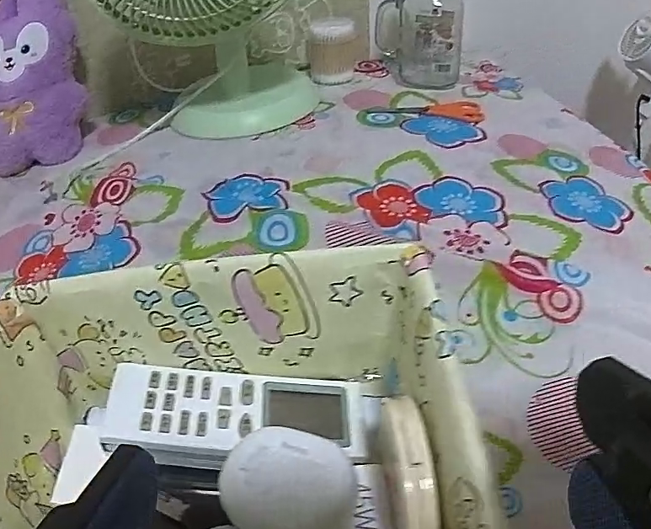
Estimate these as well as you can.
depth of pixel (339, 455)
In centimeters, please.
About 18.4cm from the camera.

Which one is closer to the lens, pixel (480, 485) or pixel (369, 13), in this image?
Pixel (480, 485) is the nearer one.

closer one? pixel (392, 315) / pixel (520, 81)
Pixel (392, 315), it seems.

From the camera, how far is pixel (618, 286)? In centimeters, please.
Approximately 32.1cm.

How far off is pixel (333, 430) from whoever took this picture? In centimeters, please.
Depth: 22.3cm.

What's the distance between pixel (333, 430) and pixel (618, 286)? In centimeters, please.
Looks like 23.2cm.

